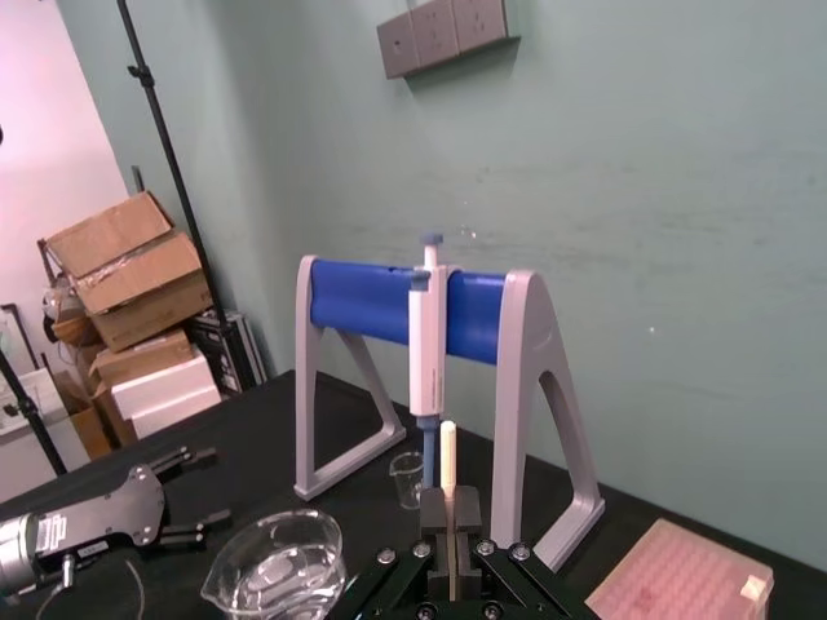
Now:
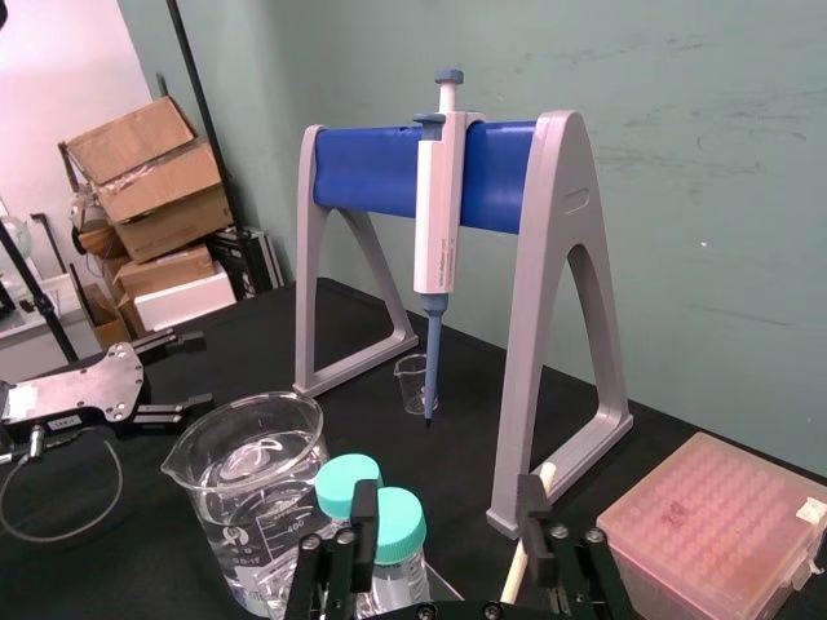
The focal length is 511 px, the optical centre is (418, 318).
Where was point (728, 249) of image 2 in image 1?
[673, 335]
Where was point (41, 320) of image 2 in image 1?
[24, 423]
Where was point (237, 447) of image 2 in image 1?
[262, 560]
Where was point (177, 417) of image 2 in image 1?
[199, 536]
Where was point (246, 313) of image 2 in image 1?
[238, 410]
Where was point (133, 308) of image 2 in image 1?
[110, 397]
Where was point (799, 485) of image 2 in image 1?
[742, 563]
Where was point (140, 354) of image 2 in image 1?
[158, 475]
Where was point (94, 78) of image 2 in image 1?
[70, 172]
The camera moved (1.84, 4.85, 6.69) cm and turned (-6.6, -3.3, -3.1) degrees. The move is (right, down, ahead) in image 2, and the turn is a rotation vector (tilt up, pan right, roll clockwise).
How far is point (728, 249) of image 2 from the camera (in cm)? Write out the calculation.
Same point in image 1: (673, 335)
Lens distortion: small
Without the rotation = (673, 335) rotated by (6.6, 3.3, 3.1) degrees = (712, 291)
Parallax in y = 291 − 249 = 42 px
Pixels from centre = 291 − 318 = -27 px
Depth = (focal length × move down − pixels from centre × move ahead) ÷ parallax = (511 × 4.85 − (-27) × 6.69) ÷ 42 = (2478.35 − (-180.63)) ÷ 42 = 2658.98 ÷ 42 = 63.3 cm
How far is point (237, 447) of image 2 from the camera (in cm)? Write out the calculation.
Same point in image 1: (262, 560)
Lens distortion: small
Without the rotation = (262, 560) rotated by (6.6, 3.3, 3.1) degrees = (289, 481)
Parallax in x = 289 − 237 = 52 px
Pixels from centre = 289 − 418 = -129 px
Depth = (focal length × move right − pixels from centre × move ahead) ÷ parallax = (511 × 1.84 − (-129) × 6.69) ÷ 52 = (940.24 − (-863.01)) ÷ 52 = 1803.25 ÷ 52 = 34.7 cm
